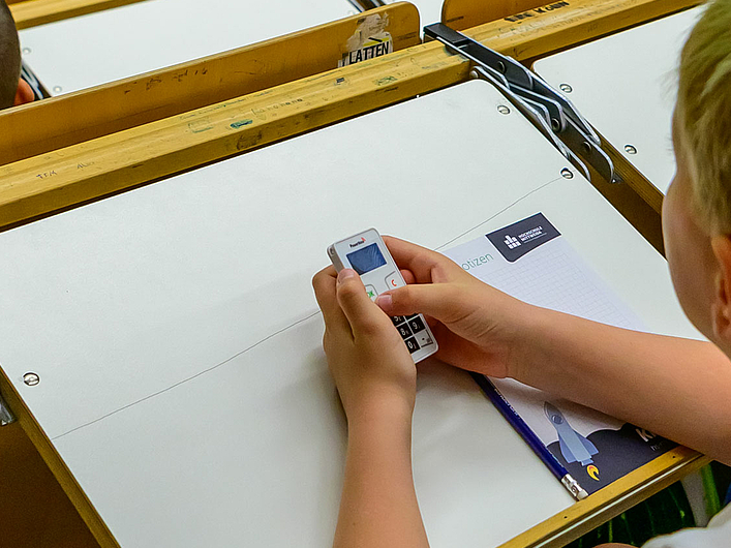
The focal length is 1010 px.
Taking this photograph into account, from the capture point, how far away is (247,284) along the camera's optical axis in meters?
1.06

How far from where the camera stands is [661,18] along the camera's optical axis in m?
1.55

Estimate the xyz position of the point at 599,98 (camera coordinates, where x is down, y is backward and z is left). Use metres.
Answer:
(-0.24, -1.37, -0.32)

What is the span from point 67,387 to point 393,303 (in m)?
0.32

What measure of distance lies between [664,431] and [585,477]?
104mm

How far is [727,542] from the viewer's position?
70cm

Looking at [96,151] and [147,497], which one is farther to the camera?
[96,151]

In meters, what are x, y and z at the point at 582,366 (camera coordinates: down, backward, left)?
(0.09, -1.02, -0.22)

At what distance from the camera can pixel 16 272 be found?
0.98 m

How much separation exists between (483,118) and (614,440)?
47 cm

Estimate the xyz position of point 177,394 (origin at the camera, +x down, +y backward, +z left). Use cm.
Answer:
(11, -96, 18)

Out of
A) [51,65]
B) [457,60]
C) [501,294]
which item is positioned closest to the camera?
[501,294]

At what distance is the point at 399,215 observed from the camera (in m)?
1.16

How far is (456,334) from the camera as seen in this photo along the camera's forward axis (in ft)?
3.40

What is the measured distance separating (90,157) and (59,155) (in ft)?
0.11

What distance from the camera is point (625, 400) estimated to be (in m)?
1.02

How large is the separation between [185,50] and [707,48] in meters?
1.23

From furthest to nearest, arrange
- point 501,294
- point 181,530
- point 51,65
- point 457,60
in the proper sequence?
point 51,65 → point 457,60 → point 501,294 → point 181,530

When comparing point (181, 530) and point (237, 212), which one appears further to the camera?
point (237, 212)

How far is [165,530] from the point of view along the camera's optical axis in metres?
0.87

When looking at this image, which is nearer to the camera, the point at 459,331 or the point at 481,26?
the point at 459,331

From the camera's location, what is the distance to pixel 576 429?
1.02m

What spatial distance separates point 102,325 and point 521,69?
0.66 meters
